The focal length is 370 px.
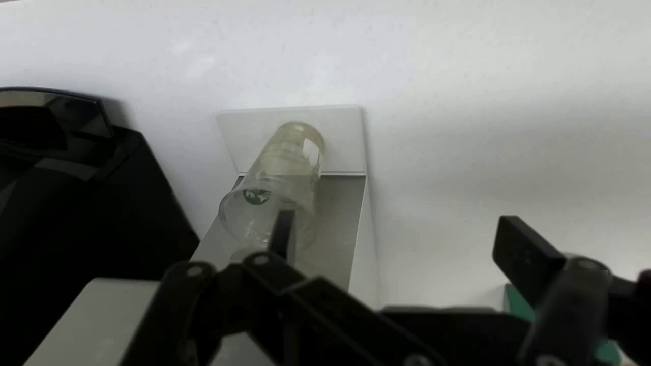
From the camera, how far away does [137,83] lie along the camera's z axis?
48.3 centimetres

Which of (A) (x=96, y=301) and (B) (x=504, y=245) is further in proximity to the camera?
(A) (x=96, y=301)

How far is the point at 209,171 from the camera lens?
56.2cm

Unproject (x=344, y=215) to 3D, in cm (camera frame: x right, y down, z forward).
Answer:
(2.0, 3.4, 42.6)

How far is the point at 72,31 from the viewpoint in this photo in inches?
17.75

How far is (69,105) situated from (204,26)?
0.689 ft

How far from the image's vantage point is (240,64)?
1.448 ft

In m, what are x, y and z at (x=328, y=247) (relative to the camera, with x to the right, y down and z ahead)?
(0.001, 0.065, 0.389)

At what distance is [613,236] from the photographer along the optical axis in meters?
0.499

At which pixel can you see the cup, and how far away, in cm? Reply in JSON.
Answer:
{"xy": [288, 165], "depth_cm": 37.0}

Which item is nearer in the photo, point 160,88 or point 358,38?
point 358,38

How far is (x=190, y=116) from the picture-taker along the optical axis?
1.653ft

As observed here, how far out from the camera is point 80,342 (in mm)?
247

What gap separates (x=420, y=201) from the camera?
20.57 inches

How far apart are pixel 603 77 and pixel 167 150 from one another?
54.6 cm

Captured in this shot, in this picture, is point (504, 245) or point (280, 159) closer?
point (504, 245)

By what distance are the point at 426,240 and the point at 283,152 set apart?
0.962 ft

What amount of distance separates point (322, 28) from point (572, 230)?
42.0cm
